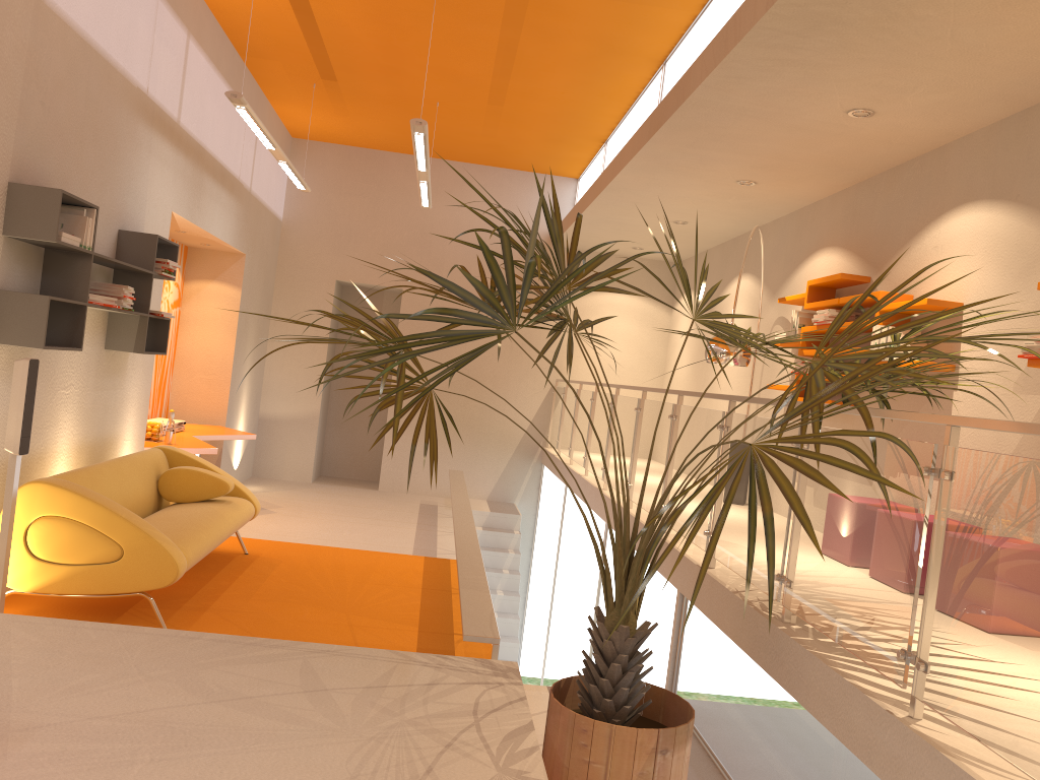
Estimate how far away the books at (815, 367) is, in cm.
672.4
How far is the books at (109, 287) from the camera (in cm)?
547.2
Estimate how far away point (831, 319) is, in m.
6.449
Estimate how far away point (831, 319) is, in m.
6.450
